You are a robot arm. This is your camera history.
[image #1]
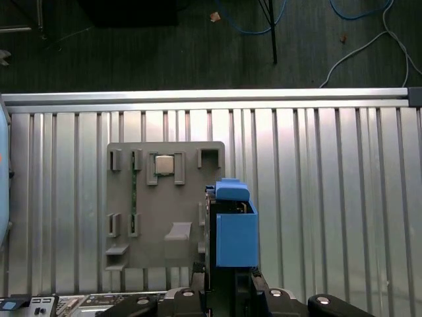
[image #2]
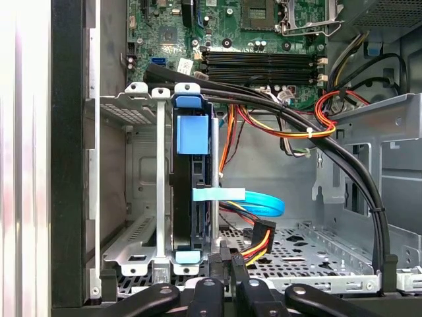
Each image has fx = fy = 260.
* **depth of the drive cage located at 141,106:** 21.0 centimeters
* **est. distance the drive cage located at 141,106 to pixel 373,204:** 20.3 centimeters
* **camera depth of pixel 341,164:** 23.2 centimeters
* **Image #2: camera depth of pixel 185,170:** 18.2 centimeters
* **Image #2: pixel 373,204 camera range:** 20.9 centimeters
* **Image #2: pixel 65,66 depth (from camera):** 15.6 centimeters
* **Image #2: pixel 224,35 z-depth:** 31.8 centimeters
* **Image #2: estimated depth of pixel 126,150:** 32.5 centimeters
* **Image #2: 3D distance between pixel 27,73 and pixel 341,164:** 37.6 centimeters
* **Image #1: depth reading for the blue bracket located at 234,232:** 12.3 centimeters
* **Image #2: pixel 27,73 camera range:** 32.4 centimeters
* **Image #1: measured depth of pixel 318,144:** 47.7 centimeters
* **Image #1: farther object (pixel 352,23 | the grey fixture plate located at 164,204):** Pixel 352,23
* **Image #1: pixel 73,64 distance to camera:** 127.7 centimeters
